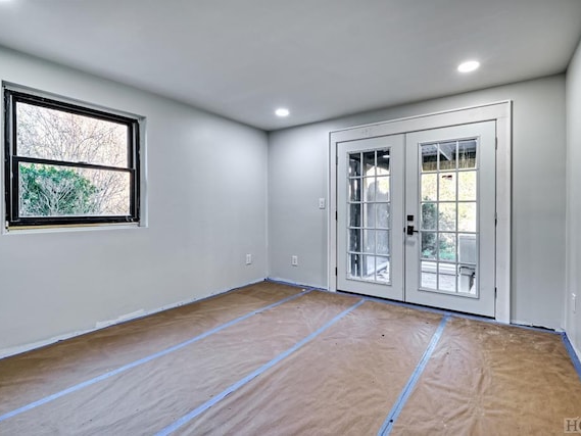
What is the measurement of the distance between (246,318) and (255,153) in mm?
2518

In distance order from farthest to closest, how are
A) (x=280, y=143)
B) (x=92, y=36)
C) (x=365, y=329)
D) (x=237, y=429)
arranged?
(x=280, y=143)
(x=365, y=329)
(x=92, y=36)
(x=237, y=429)

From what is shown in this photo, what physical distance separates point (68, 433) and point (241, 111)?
3443 millimetres

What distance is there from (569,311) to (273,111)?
3.72m

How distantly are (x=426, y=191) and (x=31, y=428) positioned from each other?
3705 mm

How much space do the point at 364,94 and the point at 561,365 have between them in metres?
2.97

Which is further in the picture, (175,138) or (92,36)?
(175,138)

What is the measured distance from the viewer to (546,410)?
1.67 meters

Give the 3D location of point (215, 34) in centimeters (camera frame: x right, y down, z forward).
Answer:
(-54, -134, 222)

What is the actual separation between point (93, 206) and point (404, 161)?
3.39 m

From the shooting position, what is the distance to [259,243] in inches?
188

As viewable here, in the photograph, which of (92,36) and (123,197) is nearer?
(92,36)

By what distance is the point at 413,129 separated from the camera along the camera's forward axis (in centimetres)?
347

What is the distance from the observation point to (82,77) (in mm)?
2862

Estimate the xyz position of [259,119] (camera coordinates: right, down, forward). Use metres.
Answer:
(-0.42, -1.38, 4.26)

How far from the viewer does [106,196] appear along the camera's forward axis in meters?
3.15

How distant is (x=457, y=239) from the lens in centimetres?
321

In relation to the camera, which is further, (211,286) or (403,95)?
(211,286)

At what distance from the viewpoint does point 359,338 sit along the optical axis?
8.82 feet

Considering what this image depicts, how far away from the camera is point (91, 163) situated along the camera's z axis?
2994 mm

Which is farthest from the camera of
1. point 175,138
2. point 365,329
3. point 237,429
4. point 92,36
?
point 175,138

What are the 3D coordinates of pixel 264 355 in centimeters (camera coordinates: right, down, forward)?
(-20, 110, 241)

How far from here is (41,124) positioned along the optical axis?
2710 mm
